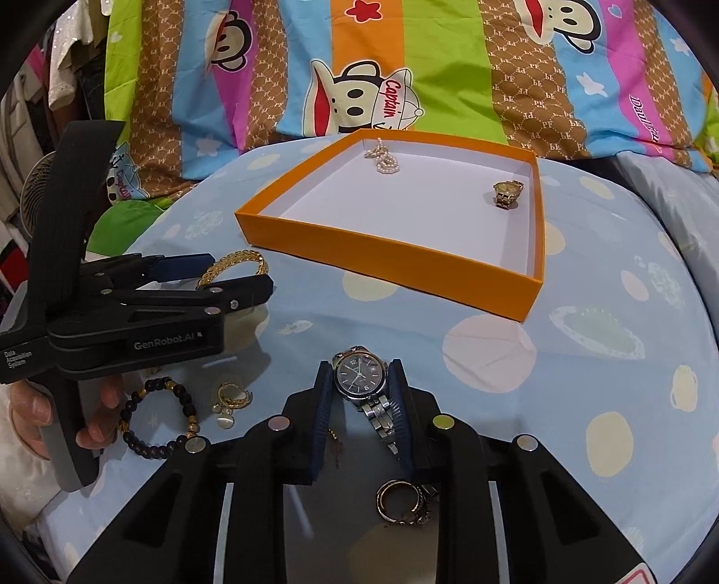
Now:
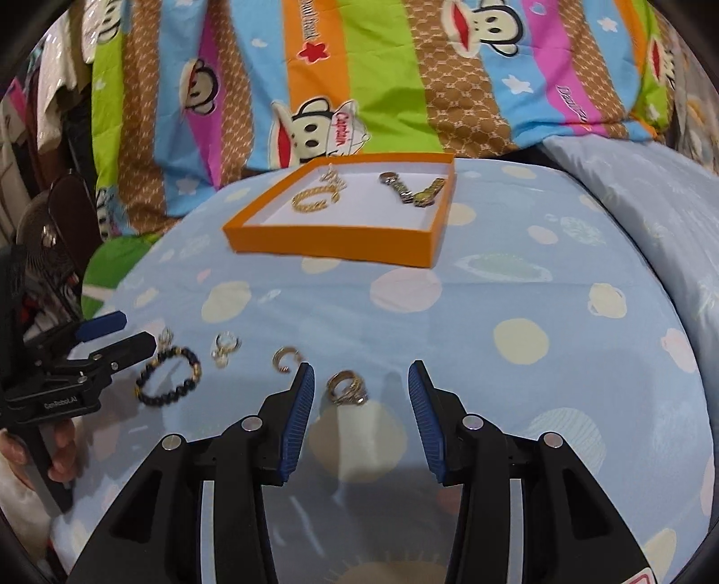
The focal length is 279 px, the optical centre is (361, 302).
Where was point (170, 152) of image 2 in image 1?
[190, 109]
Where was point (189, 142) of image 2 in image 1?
[213, 99]
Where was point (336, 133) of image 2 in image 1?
[385, 103]
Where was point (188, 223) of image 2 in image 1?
[203, 189]
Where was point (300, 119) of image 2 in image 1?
[343, 83]
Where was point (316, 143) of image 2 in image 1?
[360, 111]
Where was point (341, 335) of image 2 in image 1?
hidden
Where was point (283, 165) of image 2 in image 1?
[319, 132]
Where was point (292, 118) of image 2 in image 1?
[334, 80]
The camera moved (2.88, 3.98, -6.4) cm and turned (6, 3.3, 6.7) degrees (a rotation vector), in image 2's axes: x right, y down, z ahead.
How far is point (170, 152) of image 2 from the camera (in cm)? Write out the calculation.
Same point in image 1: (190, 109)
Lens distortion: too large to triangulate
Depth by eye ≈ 48.5 cm
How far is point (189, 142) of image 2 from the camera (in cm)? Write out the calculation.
Same point in image 1: (213, 99)
Lens distortion: too large to triangulate
Depth by eye ≈ 52.9 cm
